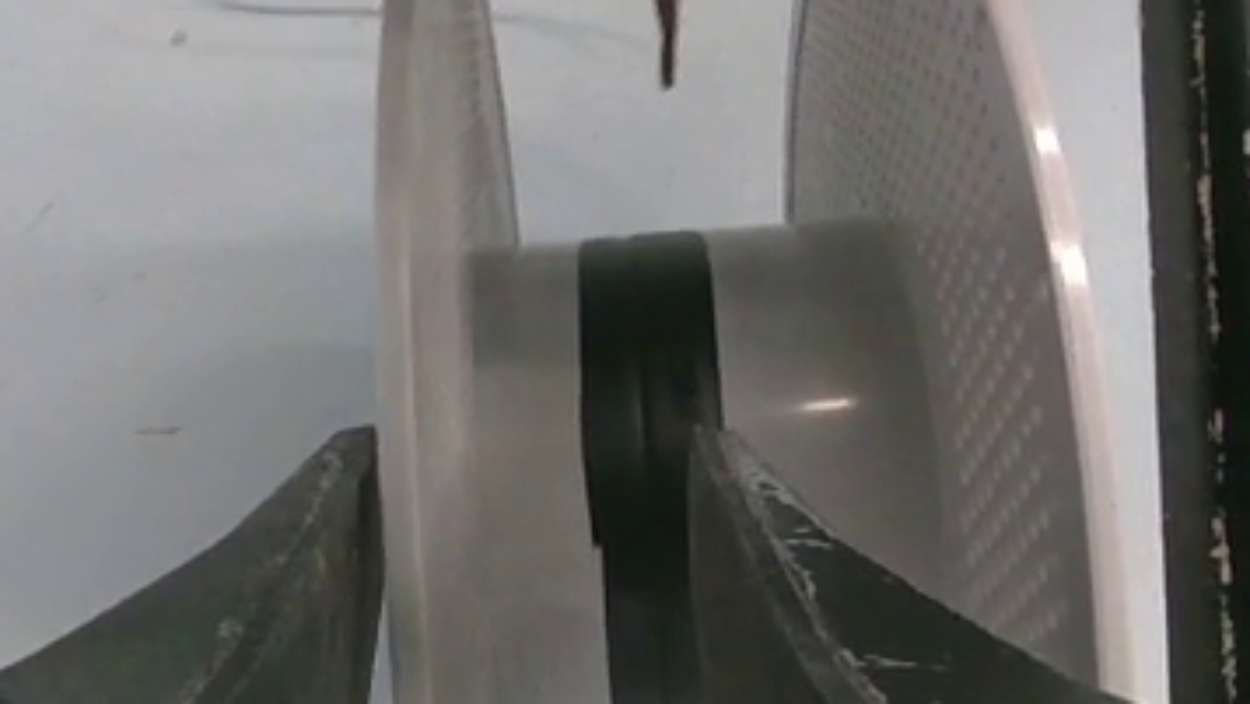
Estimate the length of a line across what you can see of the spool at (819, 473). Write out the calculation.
Physical size ≈ 7.8 cm
Edge pixels: (382, 499), (1109, 456)
Size in pixels = √((1109 - 382)² + (499 - 456)²) = 728 px
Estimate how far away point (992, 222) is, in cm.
16.1
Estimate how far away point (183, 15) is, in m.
0.363
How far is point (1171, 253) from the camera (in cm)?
33.3
